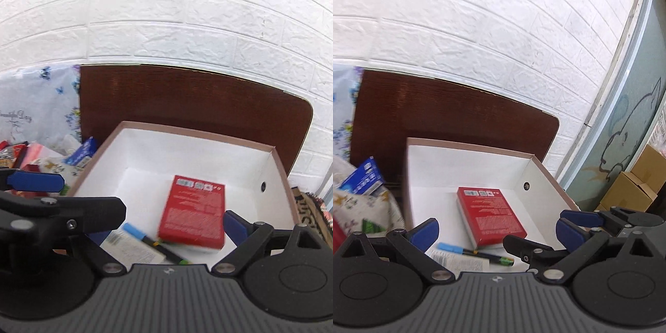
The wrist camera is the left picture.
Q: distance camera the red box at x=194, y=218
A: about 28.7cm
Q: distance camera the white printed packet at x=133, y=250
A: about 26.6cm
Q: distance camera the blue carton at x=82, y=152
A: about 35.0cm
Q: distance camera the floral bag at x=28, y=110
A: about 37.8cm
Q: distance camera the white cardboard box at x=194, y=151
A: about 37.2cm
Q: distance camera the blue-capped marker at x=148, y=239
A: about 28.5cm
